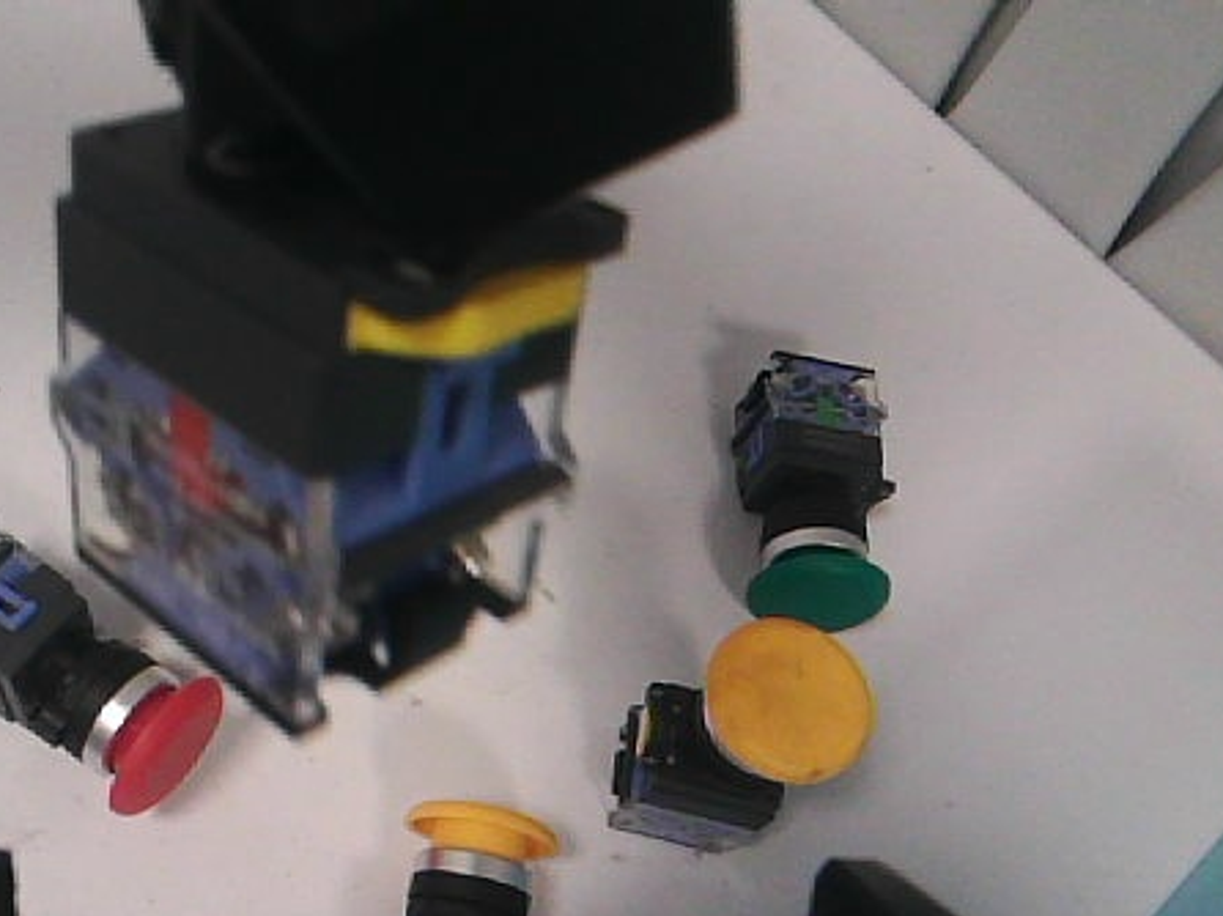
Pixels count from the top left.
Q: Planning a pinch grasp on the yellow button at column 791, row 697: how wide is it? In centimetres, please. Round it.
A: 4
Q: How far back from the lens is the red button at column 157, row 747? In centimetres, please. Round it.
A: 31
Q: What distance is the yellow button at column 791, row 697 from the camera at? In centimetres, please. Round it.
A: 30
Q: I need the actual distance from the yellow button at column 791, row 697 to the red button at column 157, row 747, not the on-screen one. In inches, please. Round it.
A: 6
